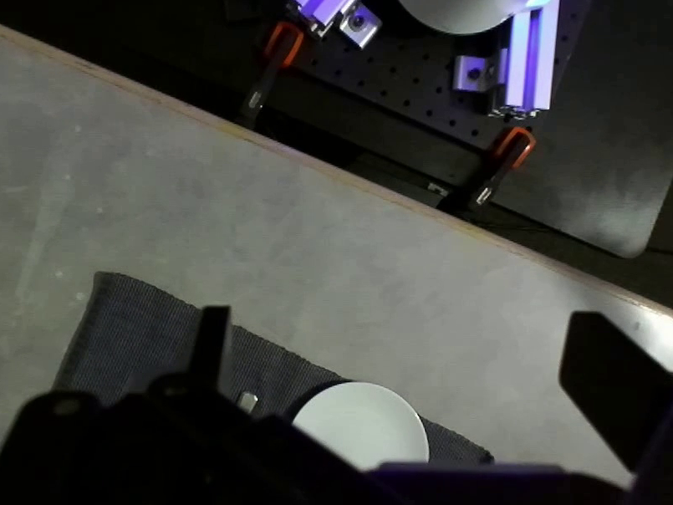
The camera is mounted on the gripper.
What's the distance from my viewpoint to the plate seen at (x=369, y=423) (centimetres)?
59.7 centimetres.
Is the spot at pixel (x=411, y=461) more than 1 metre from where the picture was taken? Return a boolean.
False
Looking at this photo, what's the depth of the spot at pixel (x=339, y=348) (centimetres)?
60.4 centimetres.
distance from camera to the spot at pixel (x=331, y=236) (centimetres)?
60.6 centimetres.
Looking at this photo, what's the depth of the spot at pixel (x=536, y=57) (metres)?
0.611 metres.
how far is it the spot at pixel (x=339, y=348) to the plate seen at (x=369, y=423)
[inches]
3.1 inches.
